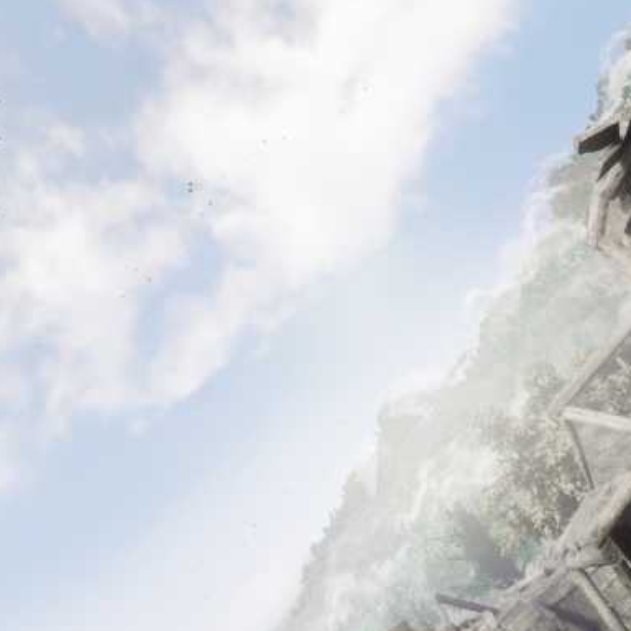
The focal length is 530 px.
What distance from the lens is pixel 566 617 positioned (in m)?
30.5

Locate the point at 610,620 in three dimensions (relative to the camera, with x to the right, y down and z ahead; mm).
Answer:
(10012, 9929, 18660)

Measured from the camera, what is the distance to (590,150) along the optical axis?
748 cm

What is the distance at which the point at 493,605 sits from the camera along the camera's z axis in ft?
246

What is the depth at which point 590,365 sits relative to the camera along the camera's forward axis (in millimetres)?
17265

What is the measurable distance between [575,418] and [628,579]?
425 cm

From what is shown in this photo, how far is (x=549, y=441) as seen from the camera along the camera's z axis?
2657cm

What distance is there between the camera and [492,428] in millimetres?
30777

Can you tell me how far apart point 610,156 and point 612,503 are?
40.8 feet

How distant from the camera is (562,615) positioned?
30549 millimetres

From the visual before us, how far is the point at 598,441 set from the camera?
54.2 feet

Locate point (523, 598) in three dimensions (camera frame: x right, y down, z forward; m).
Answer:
(12.89, 16.69, 34.12)

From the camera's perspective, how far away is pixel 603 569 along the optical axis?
3095cm

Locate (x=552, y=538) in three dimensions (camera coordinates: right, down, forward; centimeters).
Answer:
(1691, 1509, 3849)
